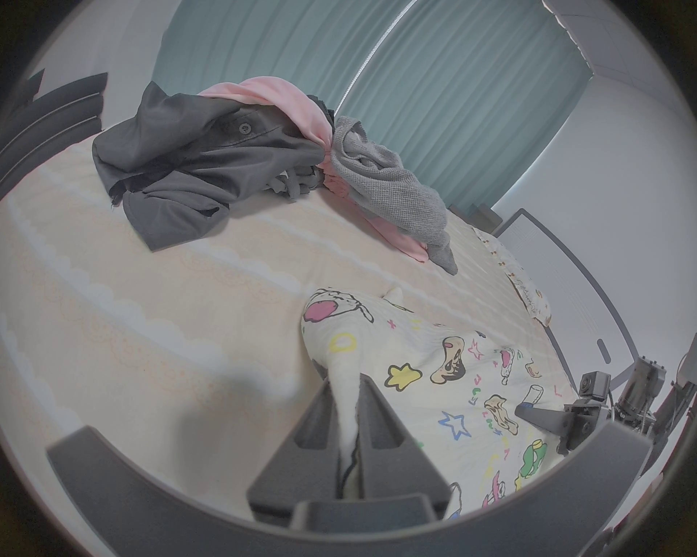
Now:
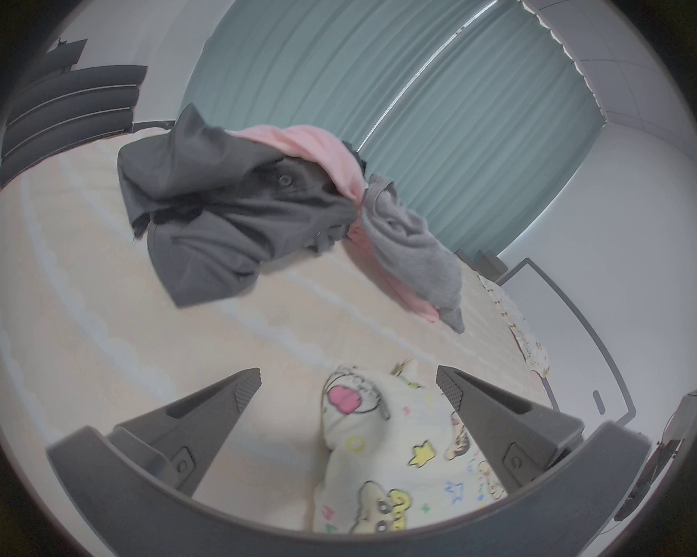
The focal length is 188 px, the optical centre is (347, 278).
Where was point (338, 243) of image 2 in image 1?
[314, 191]
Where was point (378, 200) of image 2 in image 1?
[345, 140]
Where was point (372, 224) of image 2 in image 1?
[342, 164]
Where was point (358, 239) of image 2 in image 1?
[336, 187]
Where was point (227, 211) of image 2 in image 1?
[195, 167]
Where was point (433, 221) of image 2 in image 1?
[421, 178]
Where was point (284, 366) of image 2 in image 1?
[254, 292]
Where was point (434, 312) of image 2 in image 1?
[422, 251]
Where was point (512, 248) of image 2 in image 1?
[506, 200]
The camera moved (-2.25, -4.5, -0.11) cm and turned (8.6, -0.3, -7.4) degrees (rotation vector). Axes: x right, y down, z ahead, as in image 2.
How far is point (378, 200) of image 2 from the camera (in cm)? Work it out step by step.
Match in image 1: (345, 140)
Lens distortion: too large to triangulate
Depth by eye ≈ 25.6 cm
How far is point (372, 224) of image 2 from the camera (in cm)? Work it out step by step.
Match in image 1: (342, 164)
Lens distortion: too large to triangulate
Depth by eye ≈ 26.1 cm
